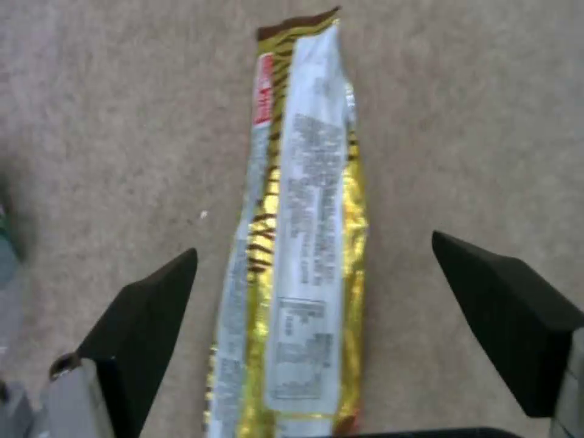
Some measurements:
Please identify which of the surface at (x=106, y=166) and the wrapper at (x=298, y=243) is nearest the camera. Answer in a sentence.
Of the wrapper at (x=298, y=243) and the surface at (x=106, y=166), the one nearer the lens is the wrapper at (x=298, y=243).
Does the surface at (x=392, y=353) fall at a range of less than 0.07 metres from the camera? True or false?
false
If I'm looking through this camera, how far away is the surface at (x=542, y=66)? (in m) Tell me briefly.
The depth of the surface at (x=542, y=66) is 0.156 metres.
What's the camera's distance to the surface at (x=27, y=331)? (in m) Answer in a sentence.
From where the picture was taken, the surface at (x=27, y=331) is about 0.153 metres away.
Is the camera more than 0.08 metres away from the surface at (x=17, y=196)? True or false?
true
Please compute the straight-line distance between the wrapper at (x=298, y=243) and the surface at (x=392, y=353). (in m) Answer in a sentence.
The wrapper at (x=298, y=243) and the surface at (x=392, y=353) sit about 0.059 metres from each other.
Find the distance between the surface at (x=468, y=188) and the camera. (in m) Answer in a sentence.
Seen from the camera, the surface at (x=468, y=188) lies at a depth of 0.148 metres.
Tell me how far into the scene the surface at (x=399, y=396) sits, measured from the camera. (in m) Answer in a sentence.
The camera sees the surface at (x=399, y=396) at a depth of 0.135 metres.
